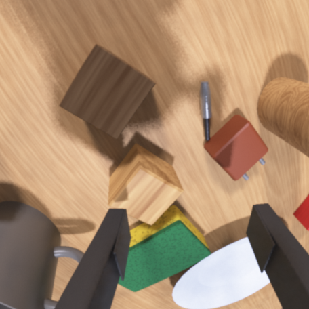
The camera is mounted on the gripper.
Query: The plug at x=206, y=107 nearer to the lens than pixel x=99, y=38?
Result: no
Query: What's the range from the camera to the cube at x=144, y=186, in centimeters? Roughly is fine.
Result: 13 cm
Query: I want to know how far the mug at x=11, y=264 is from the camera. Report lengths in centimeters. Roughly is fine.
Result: 11 cm
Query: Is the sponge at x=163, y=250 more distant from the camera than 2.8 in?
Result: yes
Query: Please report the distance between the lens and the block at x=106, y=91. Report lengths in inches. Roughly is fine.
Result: 4 in
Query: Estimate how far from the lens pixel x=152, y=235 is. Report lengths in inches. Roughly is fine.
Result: 7 in
